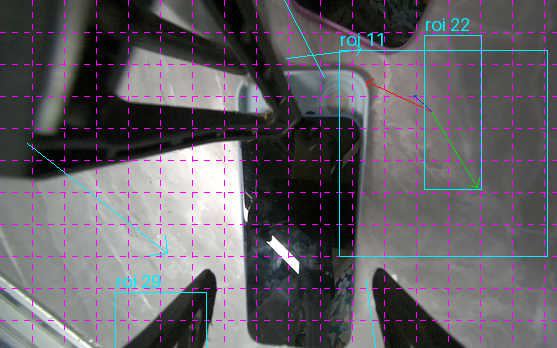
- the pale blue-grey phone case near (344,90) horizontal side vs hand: right
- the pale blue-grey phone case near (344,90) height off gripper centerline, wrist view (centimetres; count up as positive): 7.4
